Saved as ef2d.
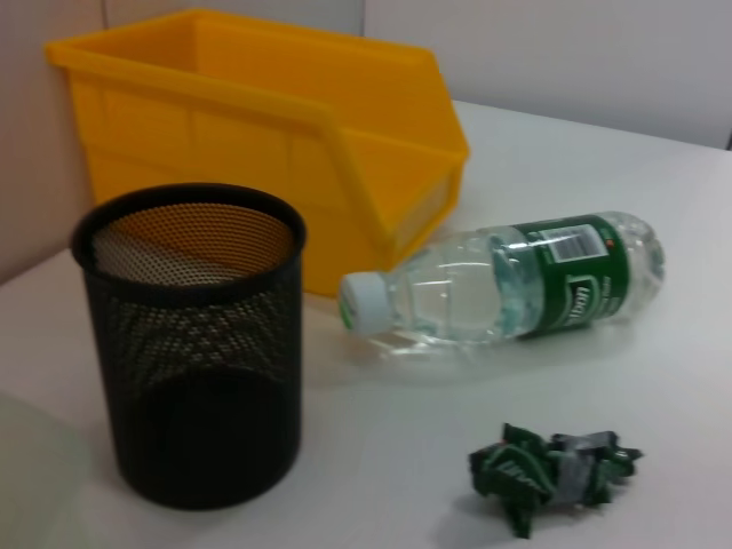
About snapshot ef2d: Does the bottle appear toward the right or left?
right
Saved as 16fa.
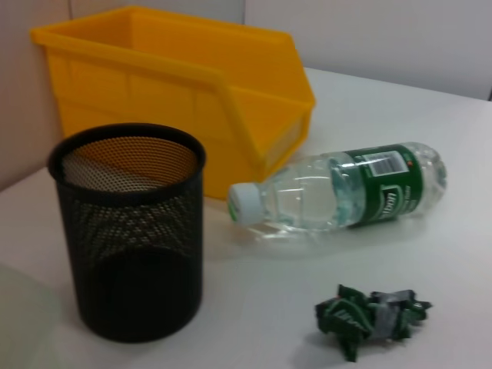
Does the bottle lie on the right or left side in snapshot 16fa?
right
